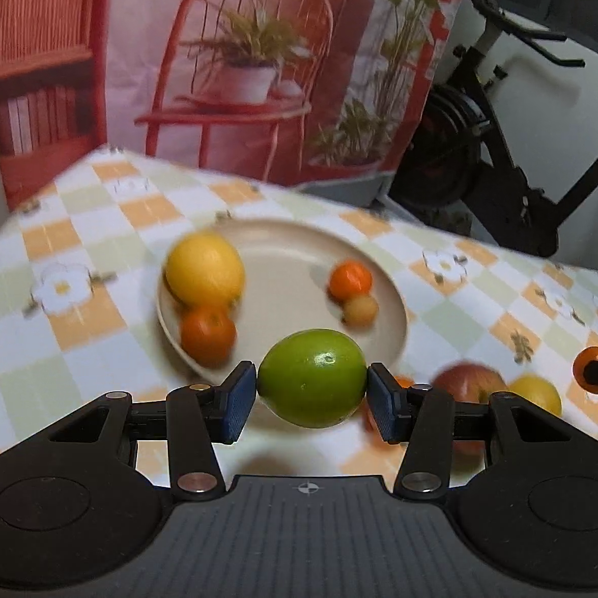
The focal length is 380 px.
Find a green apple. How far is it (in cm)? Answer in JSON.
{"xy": [312, 377], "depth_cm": 14.0}
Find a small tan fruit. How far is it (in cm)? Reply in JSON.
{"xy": [360, 311], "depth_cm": 30.1}
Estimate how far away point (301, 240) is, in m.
0.363
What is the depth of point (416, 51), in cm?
100.4
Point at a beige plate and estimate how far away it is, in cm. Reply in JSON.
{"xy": [289, 288], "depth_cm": 32.7}
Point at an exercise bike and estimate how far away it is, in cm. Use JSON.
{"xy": [503, 188], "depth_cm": 117.9}
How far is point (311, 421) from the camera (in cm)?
14.3
